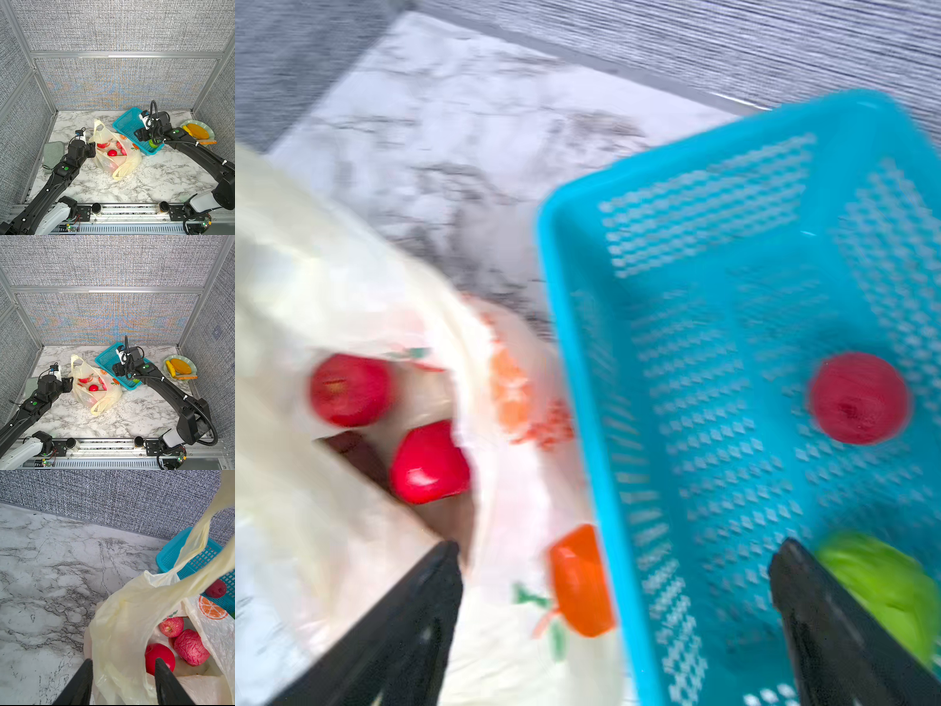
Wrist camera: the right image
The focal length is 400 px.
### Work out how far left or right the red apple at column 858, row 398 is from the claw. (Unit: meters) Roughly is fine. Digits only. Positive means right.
0.16

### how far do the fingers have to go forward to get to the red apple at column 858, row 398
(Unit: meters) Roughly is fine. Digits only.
0.16

